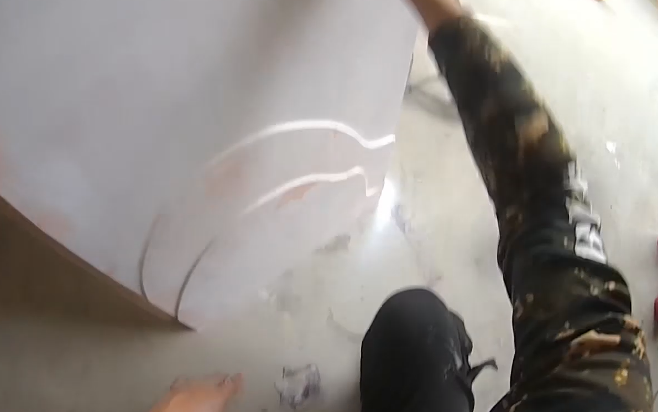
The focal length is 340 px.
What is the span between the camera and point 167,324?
842 mm

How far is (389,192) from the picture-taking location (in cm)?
106.7

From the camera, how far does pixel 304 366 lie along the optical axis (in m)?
0.800

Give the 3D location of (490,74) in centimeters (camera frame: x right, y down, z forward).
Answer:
(15.3, -12.0, 27.6)

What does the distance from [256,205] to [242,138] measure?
6.87 inches

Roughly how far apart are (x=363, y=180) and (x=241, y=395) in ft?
2.034

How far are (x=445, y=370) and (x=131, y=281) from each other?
510 millimetres

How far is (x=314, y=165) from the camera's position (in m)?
0.629

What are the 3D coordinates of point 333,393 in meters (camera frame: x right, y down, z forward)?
(0.022, 0.464, 0.758)

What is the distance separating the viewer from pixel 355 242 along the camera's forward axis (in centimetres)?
97.9

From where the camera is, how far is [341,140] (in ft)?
2.058

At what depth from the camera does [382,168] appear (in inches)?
34.91

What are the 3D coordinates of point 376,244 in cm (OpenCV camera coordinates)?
(13.9, 11.1, 98.1)

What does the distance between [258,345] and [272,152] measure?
553 mm

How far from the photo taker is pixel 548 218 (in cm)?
24.0

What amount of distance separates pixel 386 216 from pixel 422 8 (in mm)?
766

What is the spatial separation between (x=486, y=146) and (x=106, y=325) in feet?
3.428

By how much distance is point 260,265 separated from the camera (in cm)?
79.1
